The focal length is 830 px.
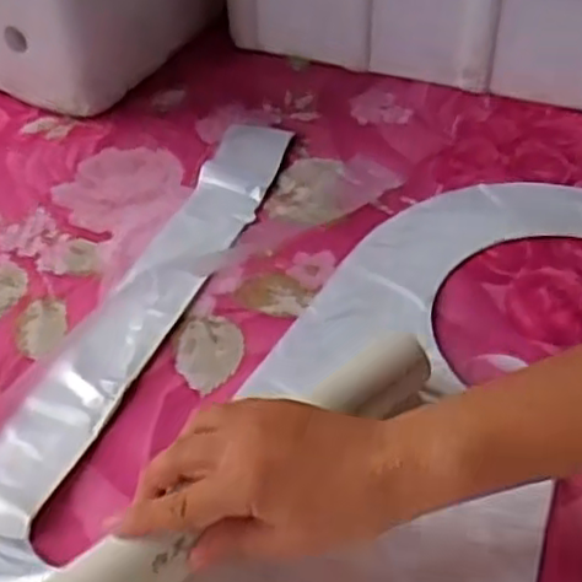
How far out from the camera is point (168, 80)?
0.763 m

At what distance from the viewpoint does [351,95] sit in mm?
772

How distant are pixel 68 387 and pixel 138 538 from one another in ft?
0.465

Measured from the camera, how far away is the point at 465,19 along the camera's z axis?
28.65 inches

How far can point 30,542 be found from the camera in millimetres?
450

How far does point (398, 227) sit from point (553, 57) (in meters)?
0.221

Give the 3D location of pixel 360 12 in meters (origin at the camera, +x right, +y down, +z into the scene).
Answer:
(0.063, -0.254, 0.744)

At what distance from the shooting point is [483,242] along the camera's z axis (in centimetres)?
61.4

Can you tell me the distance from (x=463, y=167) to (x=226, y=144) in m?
0.197

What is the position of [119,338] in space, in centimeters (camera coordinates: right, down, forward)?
(-10.8, 2.9, 54.8)

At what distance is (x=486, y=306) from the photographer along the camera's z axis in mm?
563

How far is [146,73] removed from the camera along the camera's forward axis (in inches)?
30.57

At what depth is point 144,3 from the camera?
0.712m

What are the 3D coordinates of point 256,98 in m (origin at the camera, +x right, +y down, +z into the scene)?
(-0.032, -0.178, 0.768)

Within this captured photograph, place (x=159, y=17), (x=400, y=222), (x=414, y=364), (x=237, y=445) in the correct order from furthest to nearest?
(x=159, y=17) → (x=400, y=222) → (x=414, y=364) → (x=237, y=445)

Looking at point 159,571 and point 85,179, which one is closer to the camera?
point 159,571

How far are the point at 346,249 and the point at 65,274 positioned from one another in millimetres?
201

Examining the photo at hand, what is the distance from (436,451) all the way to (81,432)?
0.221m

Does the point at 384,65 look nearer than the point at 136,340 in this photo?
No

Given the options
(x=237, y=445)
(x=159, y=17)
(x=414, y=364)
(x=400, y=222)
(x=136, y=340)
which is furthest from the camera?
(x=159, y=17)

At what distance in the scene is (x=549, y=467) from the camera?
385 millimetres

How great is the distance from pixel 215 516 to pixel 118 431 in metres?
0.127

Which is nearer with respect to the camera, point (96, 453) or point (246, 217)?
point (96, 453)
